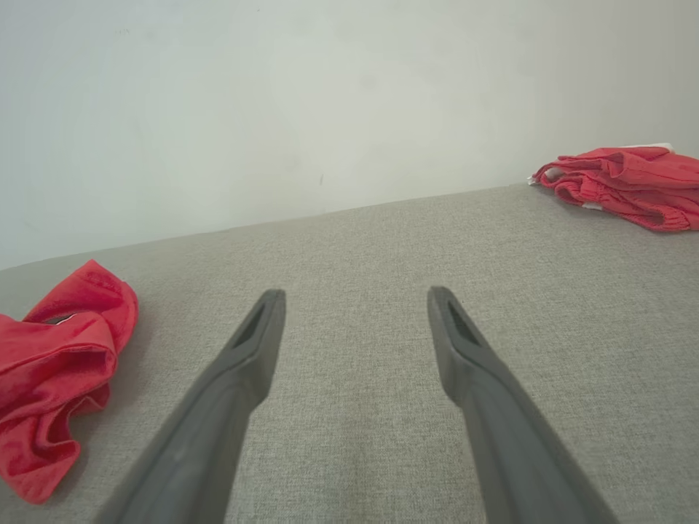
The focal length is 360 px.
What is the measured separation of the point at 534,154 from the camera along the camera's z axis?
555 millimetres

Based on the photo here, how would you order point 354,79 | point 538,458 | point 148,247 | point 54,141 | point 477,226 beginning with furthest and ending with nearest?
point 54,141
point 354,79
point 148,247
point 477,226
point 538,458

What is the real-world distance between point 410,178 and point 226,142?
30.2 cm

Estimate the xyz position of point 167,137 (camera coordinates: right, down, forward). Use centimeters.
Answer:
(-29.1, -20.0, 59.6)

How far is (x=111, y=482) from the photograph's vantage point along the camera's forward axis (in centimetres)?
19.2

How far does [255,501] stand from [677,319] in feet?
0.876

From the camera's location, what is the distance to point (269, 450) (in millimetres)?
188

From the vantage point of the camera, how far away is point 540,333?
21.4 centimetres

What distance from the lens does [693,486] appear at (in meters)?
0.132

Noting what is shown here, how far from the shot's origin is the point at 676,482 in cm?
13.5

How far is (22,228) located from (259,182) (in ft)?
1.626

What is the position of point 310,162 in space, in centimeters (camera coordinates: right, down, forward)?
(-6.3, -16.2, 59.7)

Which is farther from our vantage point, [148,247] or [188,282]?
[148,247]

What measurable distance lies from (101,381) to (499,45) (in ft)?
1.919

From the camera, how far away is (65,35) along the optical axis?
0.537 meters

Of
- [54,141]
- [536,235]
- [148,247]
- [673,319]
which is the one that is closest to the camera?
[673,319]

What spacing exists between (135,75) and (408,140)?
420 millimetres

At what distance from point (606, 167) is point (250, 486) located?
0.356m

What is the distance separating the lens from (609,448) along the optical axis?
0.152 m

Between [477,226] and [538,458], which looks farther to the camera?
[477,226]

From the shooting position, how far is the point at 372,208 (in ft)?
1.476

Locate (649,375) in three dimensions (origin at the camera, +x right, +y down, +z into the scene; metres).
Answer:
(0.164, 0.062, 0.177)

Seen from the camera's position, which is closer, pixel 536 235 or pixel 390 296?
pixel 390 296
